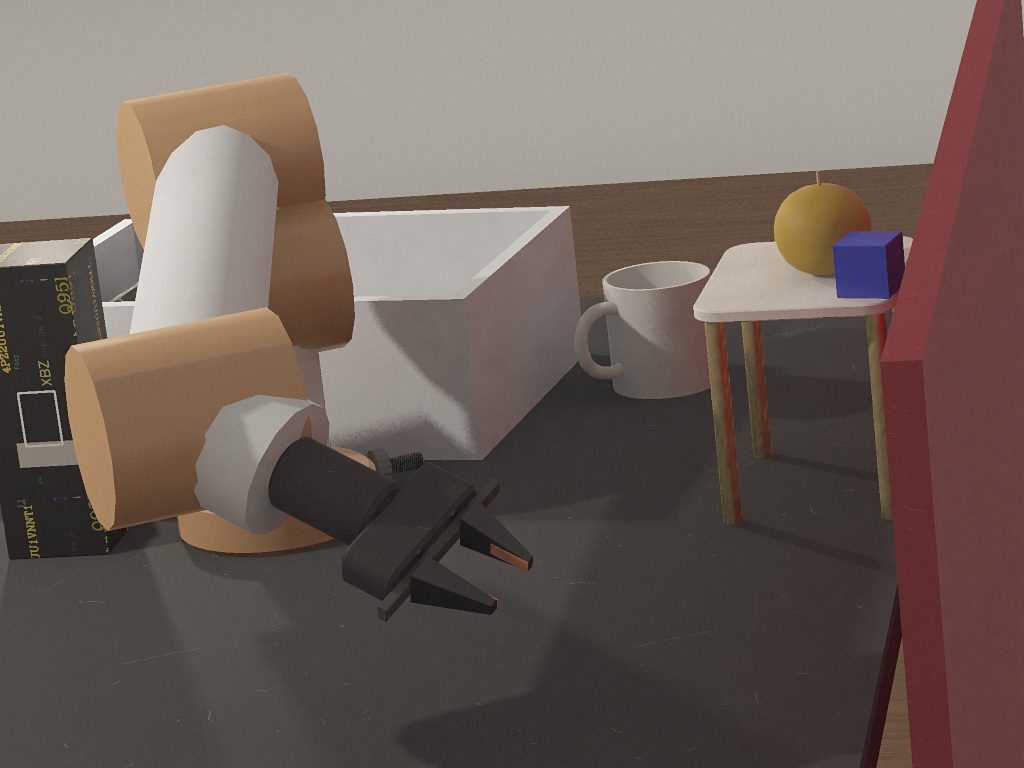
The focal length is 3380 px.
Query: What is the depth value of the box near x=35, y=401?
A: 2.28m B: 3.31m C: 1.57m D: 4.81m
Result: A
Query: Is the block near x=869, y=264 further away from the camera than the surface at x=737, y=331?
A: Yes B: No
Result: B
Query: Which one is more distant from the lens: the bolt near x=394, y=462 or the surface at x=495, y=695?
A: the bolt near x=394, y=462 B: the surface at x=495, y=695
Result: A
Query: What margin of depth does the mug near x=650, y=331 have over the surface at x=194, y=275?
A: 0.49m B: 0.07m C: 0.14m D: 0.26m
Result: A
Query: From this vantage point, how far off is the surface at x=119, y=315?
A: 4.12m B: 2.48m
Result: B
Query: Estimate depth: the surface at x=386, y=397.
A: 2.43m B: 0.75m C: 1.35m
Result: A
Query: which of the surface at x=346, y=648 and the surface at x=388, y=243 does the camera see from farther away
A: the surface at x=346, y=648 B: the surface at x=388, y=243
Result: B
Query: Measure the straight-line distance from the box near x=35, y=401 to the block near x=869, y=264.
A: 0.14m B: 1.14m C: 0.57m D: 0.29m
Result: C
